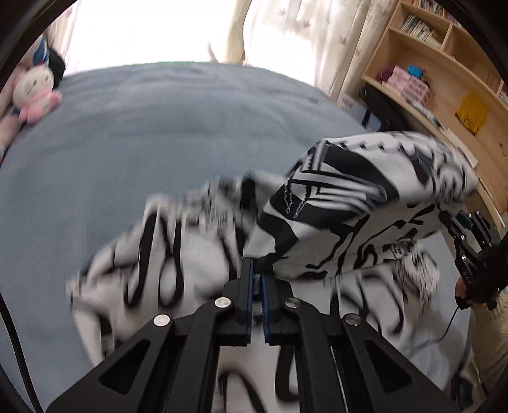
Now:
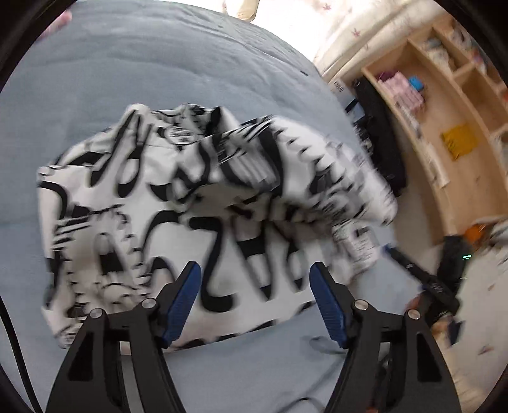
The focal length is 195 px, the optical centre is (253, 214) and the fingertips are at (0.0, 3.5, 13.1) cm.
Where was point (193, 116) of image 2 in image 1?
[222, 189]
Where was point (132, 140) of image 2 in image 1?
[163, 244]
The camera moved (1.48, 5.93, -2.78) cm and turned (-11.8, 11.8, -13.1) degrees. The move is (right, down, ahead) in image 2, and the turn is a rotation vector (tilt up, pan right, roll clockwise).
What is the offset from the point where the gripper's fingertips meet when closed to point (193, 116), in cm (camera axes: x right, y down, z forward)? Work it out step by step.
In image 1: (222, 189)
Lens distortion: too large to triangulate
Estimated depth ≈ 27.6 cm
Right of the camera ≈ -9.8 cm
Down from the camera ≈ -16.0 cm
From the fingertips = (right, down, depth) - fingertips = (-9.8, -16.0, 27.6) - (0.0, 3.5, 13.1) = (-9.8, -19.5, 14.5) cm
Between the fingers? no
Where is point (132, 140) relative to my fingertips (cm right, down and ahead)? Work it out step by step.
In image 1: (163, 244)
Lens distortion: too large to triangulate
Estimated depth ≈ 20.3 cm
Right of the camera ≈ -15.6 cm
Down from the camera ≈ -9.6 cm
From the fingertips = (right, down, depth) - fingertips = (-15.6, -9.6, 20.3) - (0.0, 3.5, 13.1) = (-15.6, -13.1, 7.2) cm
Between the fingers? no
